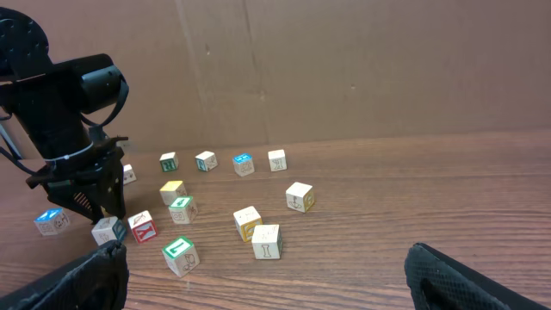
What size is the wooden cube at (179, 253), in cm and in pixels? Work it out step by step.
Real size ≈ 4.1 cm
Edge pixels: (171, 242), (191, 269)
Size in pixels = √((191 − 171)² + (269 − 242)²) = 34 px
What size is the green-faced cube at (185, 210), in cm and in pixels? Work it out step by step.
Real size ≈ 4.2 cm
Edge pixels: (169, 210), (197, 210)
Size in pixels = 197 − 169 = 28 px
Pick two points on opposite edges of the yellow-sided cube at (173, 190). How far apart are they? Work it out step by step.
Real size ≈ 4.1 cm
Edge pixels: (162, 197), (183, 185)
Size in pixels = √((183 − 162)² + (197 − 185)²) = 24 px
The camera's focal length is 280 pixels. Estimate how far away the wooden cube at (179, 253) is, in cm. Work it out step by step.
Distance from the camera = focal length × real size / size in pixels = 280 × 4.1 / 34 = 33.8 cm
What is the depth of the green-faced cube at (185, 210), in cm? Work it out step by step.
Distance from the camera = focal length × real size / size in pixels = 280 × 4.2 / 28 = 42.0 cm
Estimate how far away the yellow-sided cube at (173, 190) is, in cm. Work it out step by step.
Distance from the camera = focal length × real size / size in pixels = 280 × 4.1 / 24 = 47.8 cm
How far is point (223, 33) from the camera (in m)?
0.574
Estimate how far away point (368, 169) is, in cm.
48.9
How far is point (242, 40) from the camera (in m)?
0.572
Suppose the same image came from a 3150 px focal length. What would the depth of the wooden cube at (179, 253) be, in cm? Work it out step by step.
Distance from the camera = focal length × real size / size in pixels = 3150 × 4.1 / 34 = 379.9 cm
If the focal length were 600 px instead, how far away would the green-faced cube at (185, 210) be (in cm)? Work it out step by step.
Distance from the camera = focal length × real size / size in pixels = 600 × 4.2 / 28 = 90.0 cm
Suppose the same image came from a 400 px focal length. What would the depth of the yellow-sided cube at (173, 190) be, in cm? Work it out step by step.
Distance from the camera = focal length × real size / size in pixels = 400 × 4.1 / 24 = 68.3 cm
